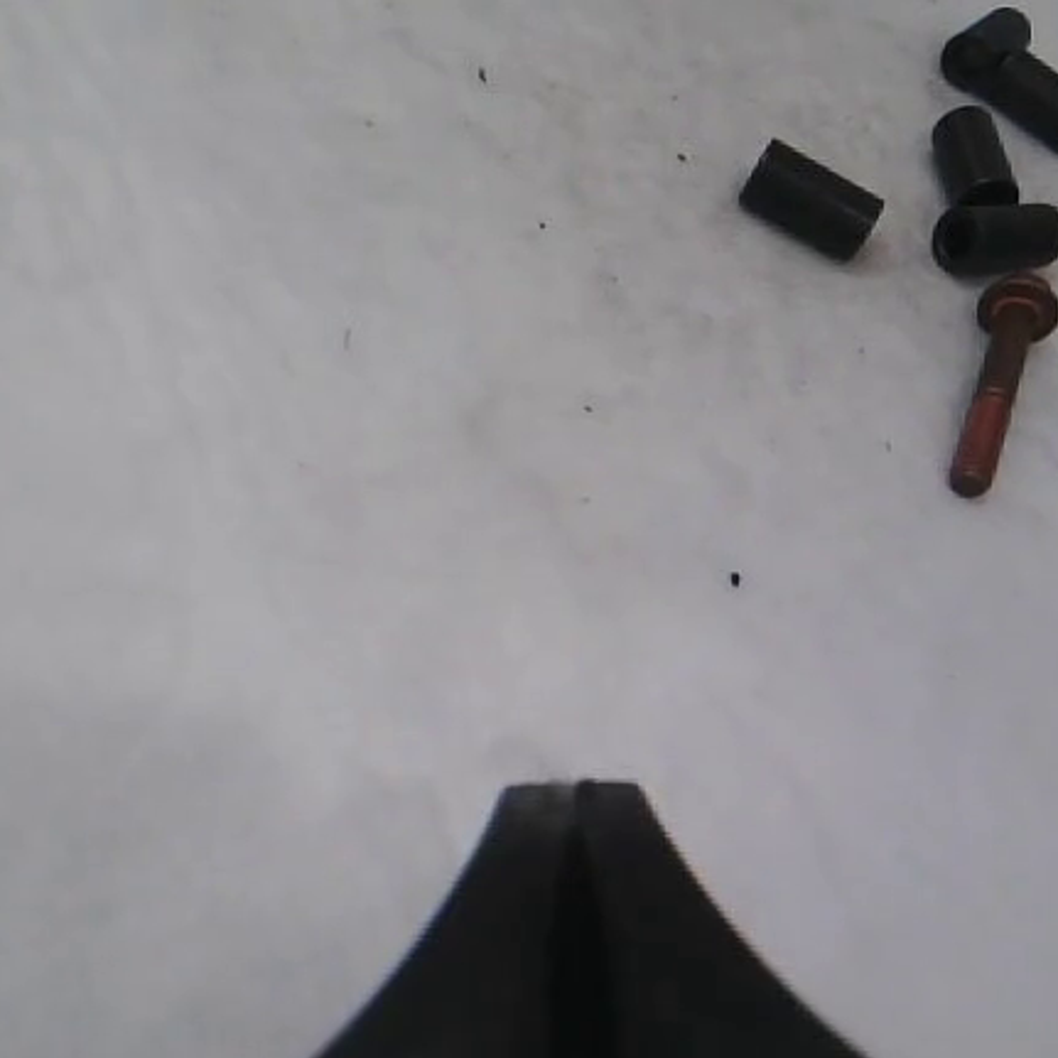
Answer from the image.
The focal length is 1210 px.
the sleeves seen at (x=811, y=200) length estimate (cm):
3.3
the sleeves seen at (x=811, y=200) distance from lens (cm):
30.4
